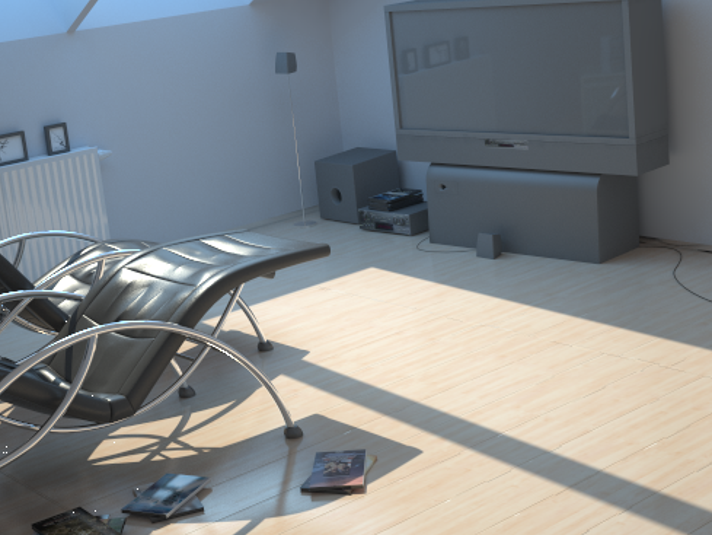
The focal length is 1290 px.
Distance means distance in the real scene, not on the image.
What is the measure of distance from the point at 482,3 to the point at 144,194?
2.49 meters

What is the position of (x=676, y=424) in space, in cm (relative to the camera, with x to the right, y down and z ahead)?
(118, 58, 489)

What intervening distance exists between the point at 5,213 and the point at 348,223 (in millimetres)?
2345

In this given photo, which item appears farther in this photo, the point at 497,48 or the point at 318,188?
the point at 318,188

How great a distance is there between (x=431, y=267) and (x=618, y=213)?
107cm

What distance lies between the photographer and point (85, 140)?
7888mm

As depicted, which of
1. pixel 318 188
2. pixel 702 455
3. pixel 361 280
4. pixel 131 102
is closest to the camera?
pixel 702 455

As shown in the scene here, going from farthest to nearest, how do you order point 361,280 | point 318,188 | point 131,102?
point 318,188
point 131,102
point 361,280

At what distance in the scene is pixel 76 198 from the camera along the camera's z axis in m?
7.76

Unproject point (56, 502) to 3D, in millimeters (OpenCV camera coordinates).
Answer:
(-1101, 860, 4707)

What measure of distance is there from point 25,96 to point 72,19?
0.54m

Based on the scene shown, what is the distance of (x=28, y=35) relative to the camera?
755cm

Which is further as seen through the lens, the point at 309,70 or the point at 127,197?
the point at 309,70

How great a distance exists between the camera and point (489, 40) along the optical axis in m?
7.30

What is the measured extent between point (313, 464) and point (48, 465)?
3.59 ft

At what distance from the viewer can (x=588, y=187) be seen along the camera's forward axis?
7049 millimetres

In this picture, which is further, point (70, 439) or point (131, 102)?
point (131, 102)

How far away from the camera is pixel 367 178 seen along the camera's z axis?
8604mm

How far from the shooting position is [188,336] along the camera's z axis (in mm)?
4723

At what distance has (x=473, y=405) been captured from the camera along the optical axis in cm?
525

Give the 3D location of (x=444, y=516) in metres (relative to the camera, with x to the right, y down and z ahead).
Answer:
(0.29, 0.82, 4.32)

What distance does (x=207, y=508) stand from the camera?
454cm

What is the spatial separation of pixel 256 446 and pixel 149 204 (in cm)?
353
